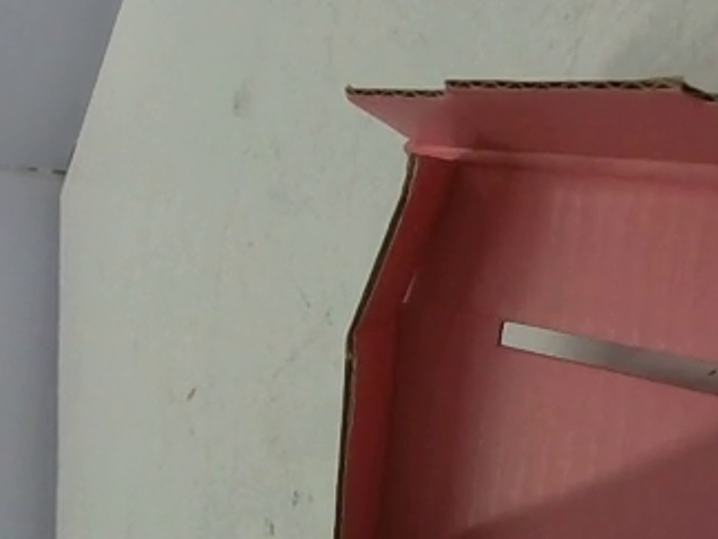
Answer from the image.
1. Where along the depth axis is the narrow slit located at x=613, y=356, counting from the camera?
Depth: 0.135 meters.
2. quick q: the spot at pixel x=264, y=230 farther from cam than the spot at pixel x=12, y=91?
No.
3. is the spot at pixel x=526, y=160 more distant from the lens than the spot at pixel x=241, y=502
No.
